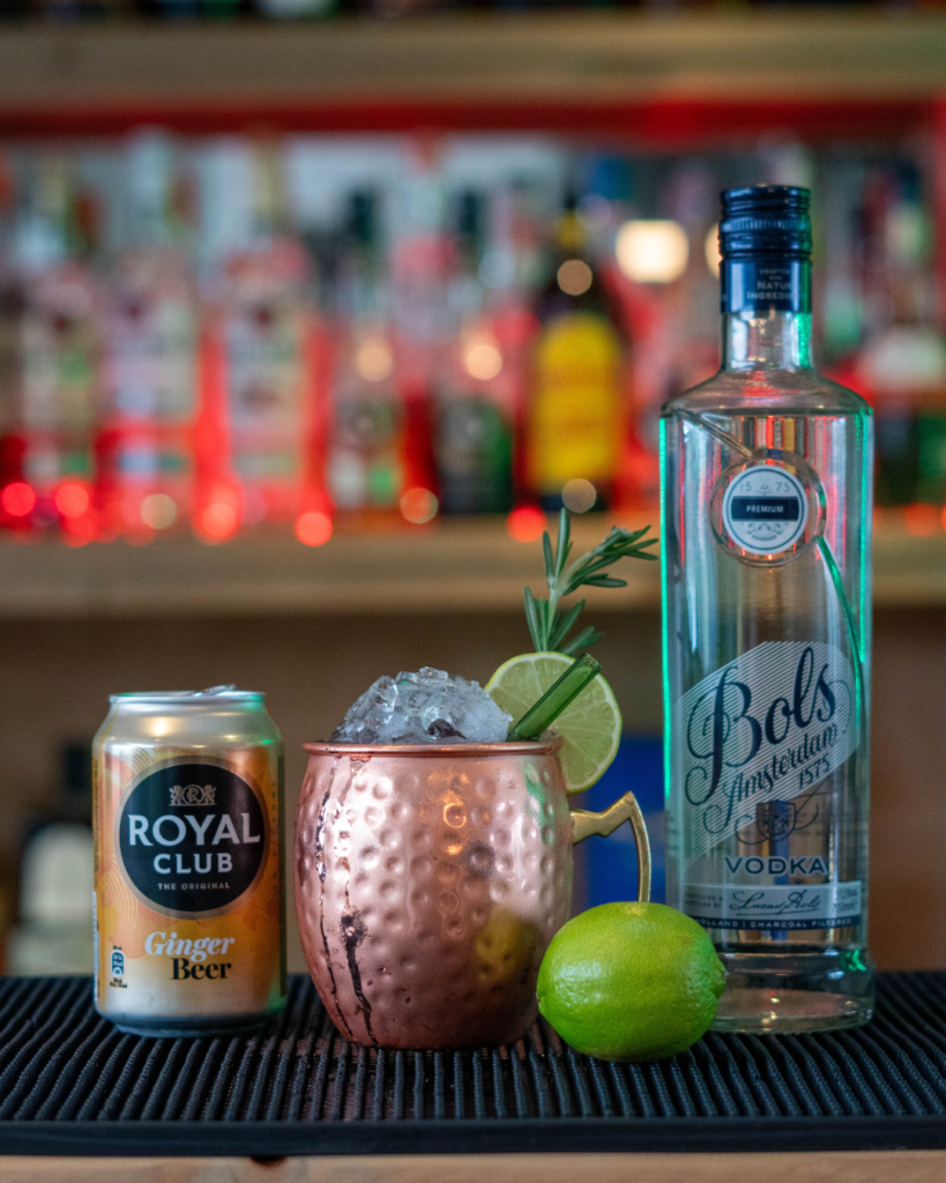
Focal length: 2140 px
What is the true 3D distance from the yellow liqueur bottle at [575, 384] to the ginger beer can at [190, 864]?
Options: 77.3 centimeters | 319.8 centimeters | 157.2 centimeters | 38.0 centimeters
77.3 centimeters
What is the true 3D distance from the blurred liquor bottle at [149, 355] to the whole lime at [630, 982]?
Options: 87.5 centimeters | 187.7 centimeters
87.5 centimeters
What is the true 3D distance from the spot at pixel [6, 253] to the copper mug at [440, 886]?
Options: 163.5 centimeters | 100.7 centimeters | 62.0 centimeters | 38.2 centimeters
100.7 centimeters
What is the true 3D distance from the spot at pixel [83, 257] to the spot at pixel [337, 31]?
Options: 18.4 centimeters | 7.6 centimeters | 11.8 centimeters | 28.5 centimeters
28.5 centimeters
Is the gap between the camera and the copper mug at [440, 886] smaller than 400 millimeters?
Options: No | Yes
No
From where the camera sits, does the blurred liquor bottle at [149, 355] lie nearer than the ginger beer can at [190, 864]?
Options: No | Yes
No
